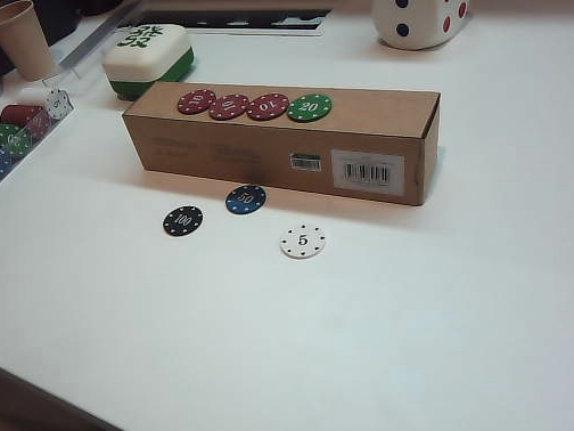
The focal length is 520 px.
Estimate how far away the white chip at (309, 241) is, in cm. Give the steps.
Actual size ≈ 3.7 cm
Edge pixels: (280, 241), (325, 241)
Size in the image = 325 - 280 = 45 px
Distance = focal length * actual size / size in the image = 520 * 3.7 / 45 = 42.8 cm
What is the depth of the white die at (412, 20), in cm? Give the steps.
Actual size ≈ 9.9 cm
Edge pixels: (374, 20), (464, 20)
Size in the image = 464 - 374 = 90 px
Distance = focal length * actual size / size in the image = 520 * 9.9 / 90 = 57.2 cm
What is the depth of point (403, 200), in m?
0.43
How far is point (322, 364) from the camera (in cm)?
35.5
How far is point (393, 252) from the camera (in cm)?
40.6
